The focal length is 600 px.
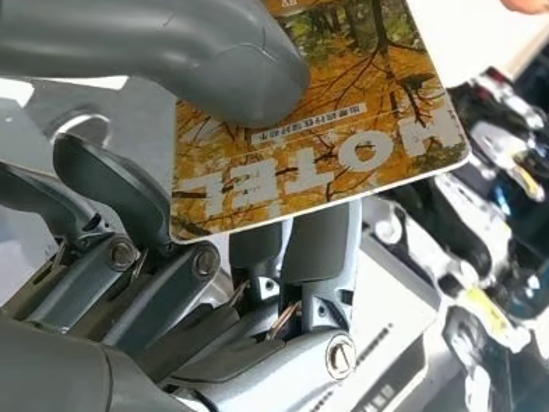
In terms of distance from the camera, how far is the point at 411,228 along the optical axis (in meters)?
1.929

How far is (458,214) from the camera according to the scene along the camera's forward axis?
2.030 meters

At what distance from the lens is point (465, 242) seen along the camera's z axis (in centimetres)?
198.7

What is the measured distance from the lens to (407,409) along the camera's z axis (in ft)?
20.303

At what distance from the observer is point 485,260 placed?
1988 mm

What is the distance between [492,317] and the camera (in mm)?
2079

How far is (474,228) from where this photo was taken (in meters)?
2.011

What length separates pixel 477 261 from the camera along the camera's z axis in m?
1.978
